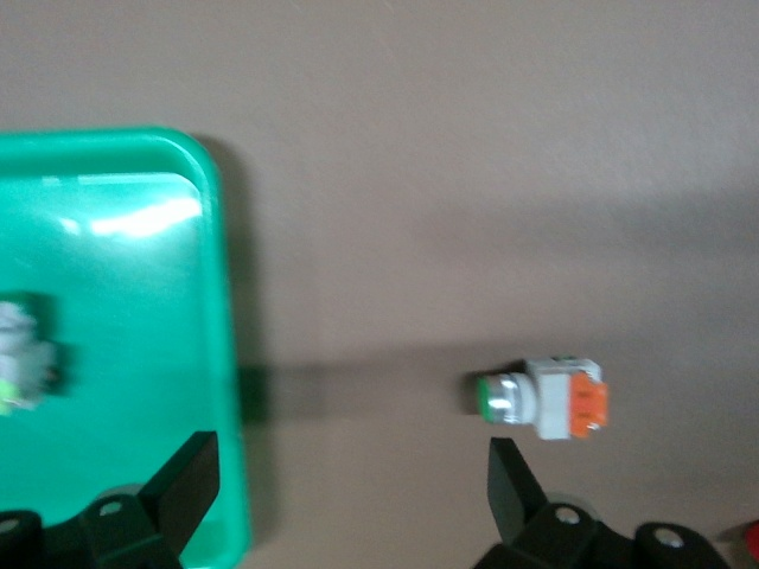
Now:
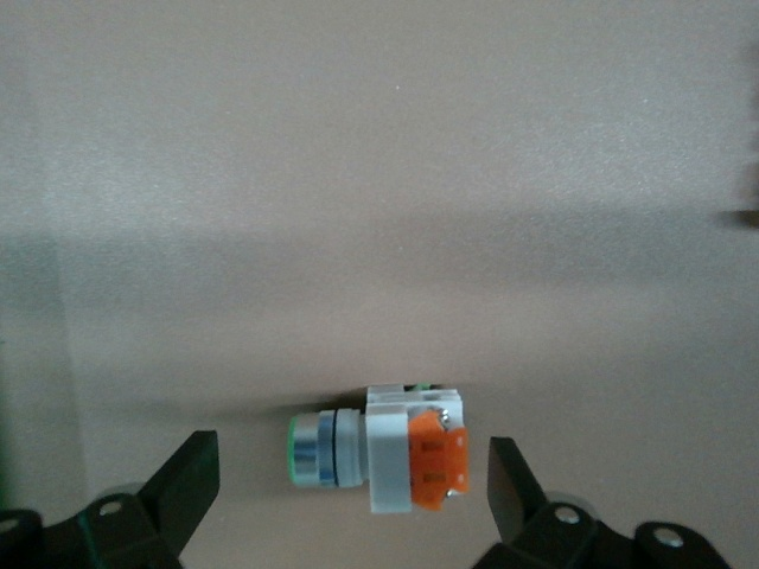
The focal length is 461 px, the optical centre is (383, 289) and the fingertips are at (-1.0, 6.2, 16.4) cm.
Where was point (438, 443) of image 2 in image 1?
[587, 393]
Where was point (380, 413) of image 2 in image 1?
[547, 373]
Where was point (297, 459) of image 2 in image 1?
[489, 405]
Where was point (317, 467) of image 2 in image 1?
[504, 411]
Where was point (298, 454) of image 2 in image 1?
[490, 402]
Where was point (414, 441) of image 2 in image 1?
[573, 391]
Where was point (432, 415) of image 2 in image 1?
[583, 375]
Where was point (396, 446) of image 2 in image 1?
[560, 395]
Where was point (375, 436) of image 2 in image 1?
[547, 388]
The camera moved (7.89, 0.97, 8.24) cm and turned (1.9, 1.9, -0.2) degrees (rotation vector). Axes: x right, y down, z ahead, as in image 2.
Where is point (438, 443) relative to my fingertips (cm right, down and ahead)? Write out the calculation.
In image 1: (587, 393)
Lens distortion: small
Corrected for the turn = (587, 393) rotated by (-1.9, -1.9, 0.2) degrees = (570, 408)
Shift in x = 570 - 438 = 132 px
Pixels from centre = 570 - 383 = 187 px
Depth = (focal length · move right - pixels from centre · move ahead) / shift = (461 · 7.89 - 187 · 8.24) / 132 = (3637.29 - 1540.88) / 132 = 2096.41 / 132 = 15.9 cm
Right of the camera = (x - centre x) · depth / focal length = (438 - 383) · 15.9 / 461 = 1.9 cm
Down from the camera = (y - centre y) · depth / focal length = (443 - 289) · 15.9 / 461 = 5.3 cm
From the fingertips = (right, down, depth) - fingertips = (1.9, 5.3, 15.9) - (-1.0, 6.2, 16.4) = (2.9, -0.9, -0.5) cm
Between the fingers? maybe
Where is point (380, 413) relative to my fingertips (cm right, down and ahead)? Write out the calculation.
In image 1: (547, 373)
Lens distortion: small
Corrected for the turn = (547, 373) rotated by (-1.9, -1.9, 0.2) degrees = (531, 388)
Shift in x = 531 - 380 = 151 px
Pixels from centre = 531 - 383 = 148 px
Depth = (focal length · move right - pixels from centre · move ahead) / shift = (461 · 7.89 - 148 · 8.24) / 151 = (3637.29 - 1219.52) / 151 = 2417.77 / 151 = 16.0 cm
Right of the camera = (x - centre x) · depth / focal length = (380 - 383) · 16.0 / 461 = -0.1 cm
Down from the camera = (y - centre y) · depth / focal length = (413 - 289) · 16.0 / 461 = 4.3 cm
From the fingertips = (right, down, depth) - fingertips = (-0.1, 4.3, 16.0) - (-1.0, 6.2, 16.4) = (0.9, -1.9, -0.4) cm
Between the fingers? no
